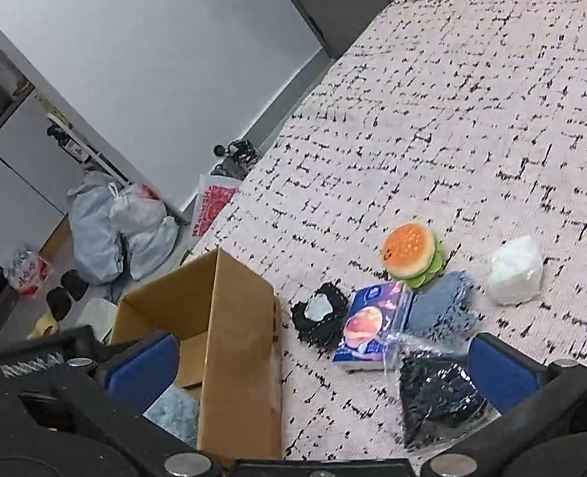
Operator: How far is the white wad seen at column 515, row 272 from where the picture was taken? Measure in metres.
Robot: 0.279
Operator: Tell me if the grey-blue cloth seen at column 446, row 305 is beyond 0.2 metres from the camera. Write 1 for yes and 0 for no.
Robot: 1
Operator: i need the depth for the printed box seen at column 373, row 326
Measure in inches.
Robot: 13.5
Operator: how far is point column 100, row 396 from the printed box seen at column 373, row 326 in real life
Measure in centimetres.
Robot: 28.6
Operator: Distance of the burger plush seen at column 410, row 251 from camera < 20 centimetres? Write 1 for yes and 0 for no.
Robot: 0
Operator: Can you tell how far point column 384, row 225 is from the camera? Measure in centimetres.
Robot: 42.6
